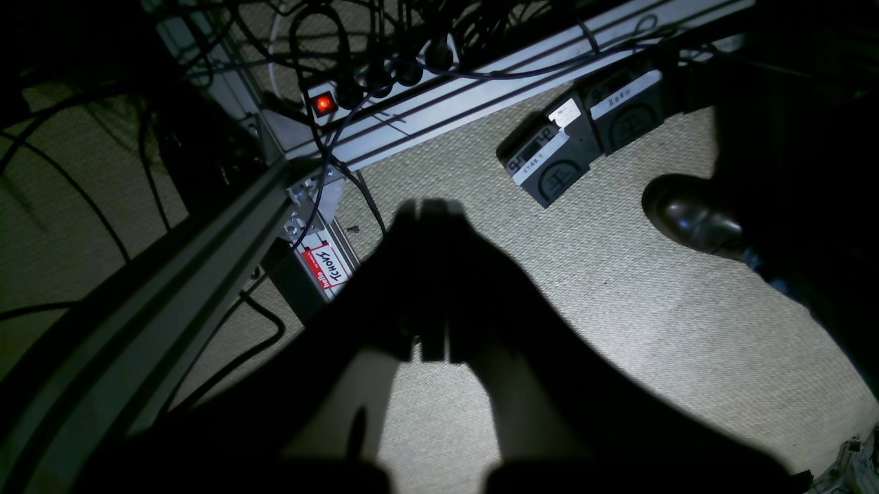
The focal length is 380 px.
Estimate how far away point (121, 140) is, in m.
0.47
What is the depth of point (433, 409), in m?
0.76
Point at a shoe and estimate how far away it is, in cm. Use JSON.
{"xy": [693, 212], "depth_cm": 53.4}
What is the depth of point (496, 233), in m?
0.58
